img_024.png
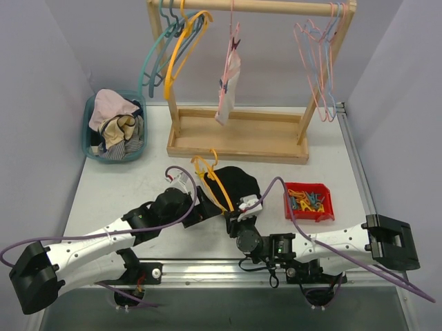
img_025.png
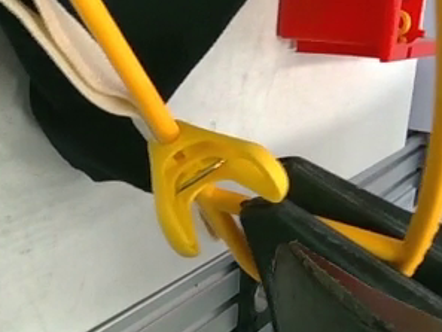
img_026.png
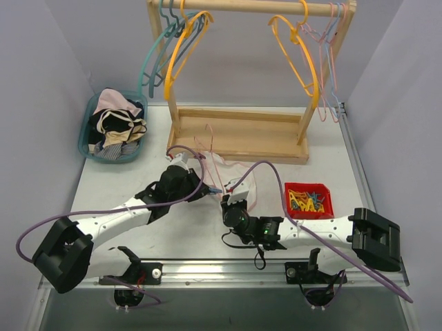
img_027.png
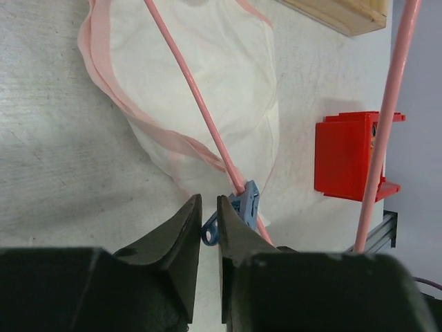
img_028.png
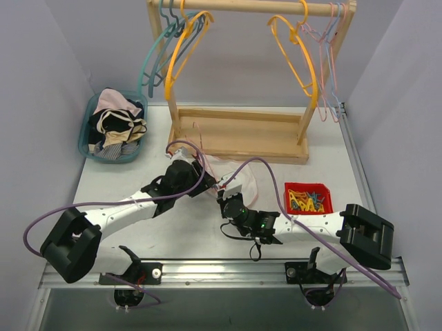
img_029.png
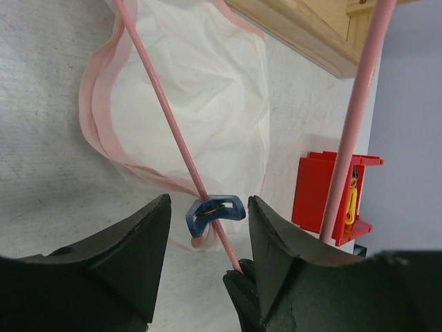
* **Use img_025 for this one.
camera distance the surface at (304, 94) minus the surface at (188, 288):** 0.076 m
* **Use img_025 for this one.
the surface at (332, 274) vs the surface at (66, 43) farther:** the surface at (66, 43)
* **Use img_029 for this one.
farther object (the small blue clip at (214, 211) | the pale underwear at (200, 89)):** the pale underwear
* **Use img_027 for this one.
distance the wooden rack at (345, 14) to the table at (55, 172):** 0.380 m
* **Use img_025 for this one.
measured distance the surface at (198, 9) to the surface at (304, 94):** 0.176 m
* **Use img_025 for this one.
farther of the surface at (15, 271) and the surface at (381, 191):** the surface at (381, 191)
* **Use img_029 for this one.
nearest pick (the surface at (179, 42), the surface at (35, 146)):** the surface at (35, 146)
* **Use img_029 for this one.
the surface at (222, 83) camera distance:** 0.275 m
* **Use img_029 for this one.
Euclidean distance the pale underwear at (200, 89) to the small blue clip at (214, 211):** 0.146 m
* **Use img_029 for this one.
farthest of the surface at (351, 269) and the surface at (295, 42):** the surface at (295, 42)
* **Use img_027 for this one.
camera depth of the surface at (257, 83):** 0.300 m
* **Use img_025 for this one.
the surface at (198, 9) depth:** 0.292 m
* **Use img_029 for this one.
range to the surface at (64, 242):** 0.193 m
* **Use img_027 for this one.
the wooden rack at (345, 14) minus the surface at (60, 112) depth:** 0.167 m
